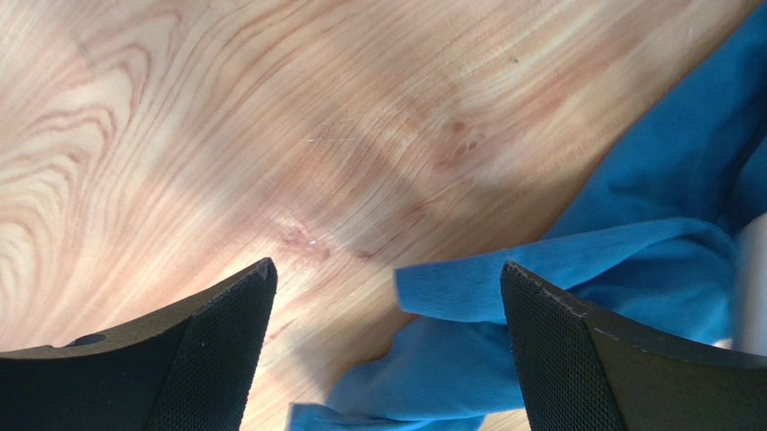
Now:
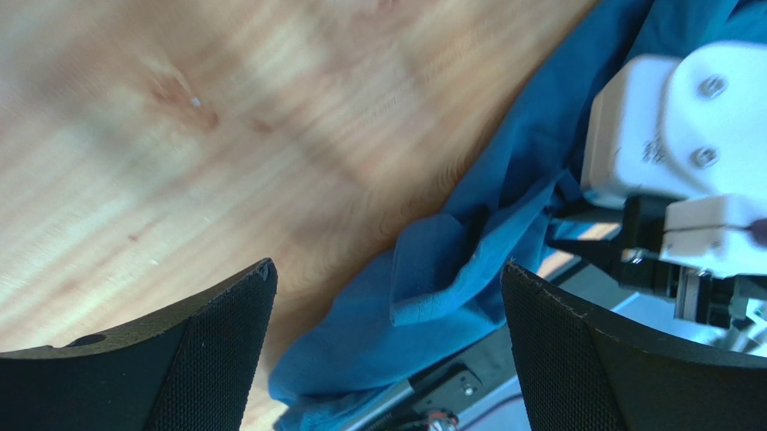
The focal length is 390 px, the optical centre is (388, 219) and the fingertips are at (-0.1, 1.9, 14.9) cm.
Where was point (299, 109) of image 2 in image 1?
[395, 239]
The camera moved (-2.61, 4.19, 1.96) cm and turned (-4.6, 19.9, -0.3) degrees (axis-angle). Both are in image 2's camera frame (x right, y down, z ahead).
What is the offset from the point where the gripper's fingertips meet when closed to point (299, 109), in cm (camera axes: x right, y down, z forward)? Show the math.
Match in image 1: (395, 239)
Lens distortion: small
Without the rotation = (395, 239) rotated by (4.6, -19.9, 0.3) degrees = (255, 207)
Parallax in y = 207 - 109 = 98 px
Pixels from centre = 207 - 219 = -12 px
Depth = (focal length · move down - pixels from centre · move ahead) / parallax = (390 · 4.19 - (-12) · 1.96) / 98 = (1634.1 - (-23.52)) / 98 = 1657.62 / 98 = 16.9 cm
Right of the camera = (x - centre x) · depth / focal length = (299 - 388) · 16.9 / 390 = -3.9 cm
Down from the camera = (y - centre y) · depth / focal length = (109 - 219) · 16.9 / 390 = -4.8 cm
Offset = (right, down, depth) - fingertips = (-3.9, -4.8, 16.9) - (-0.1, 1.9, 14.9) = (-3.8, -6.7, 2.0) cm
Is that point where the fingertips would close? no
